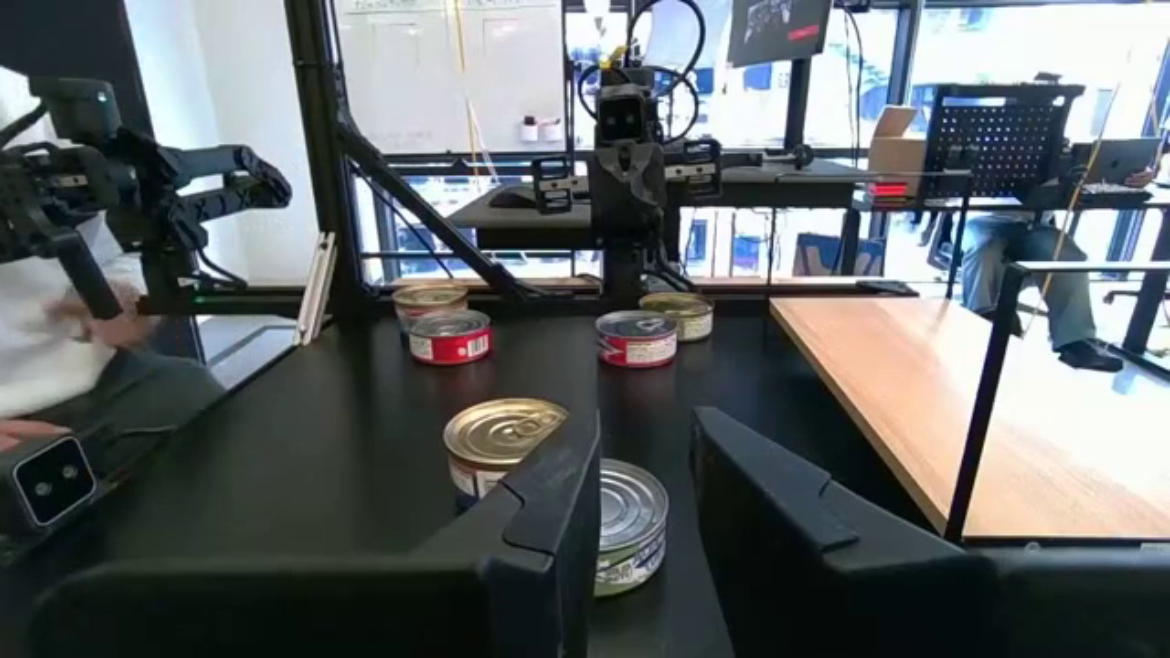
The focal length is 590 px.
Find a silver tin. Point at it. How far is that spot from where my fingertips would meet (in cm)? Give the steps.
Where the fingertips would meet: pixel (652, 433), depth ≈ 10.9 cm
Silver tin: pixel (626, 523), depth ≈ 32.9 cm
Forward = object depth - fingertip depth = 32.9 - 10.9 = 22.0 cm
Right of the fingertips ≈ 0.7 cm
Down from the fingertips ≈ 8.8 cm
Total distance = √(forward² + right² + down²) = √(22.0² + 0.7² + 8.8²) = 23.7 cm
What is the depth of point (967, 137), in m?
1.951
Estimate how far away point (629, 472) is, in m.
0.374
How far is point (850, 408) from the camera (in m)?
0.435
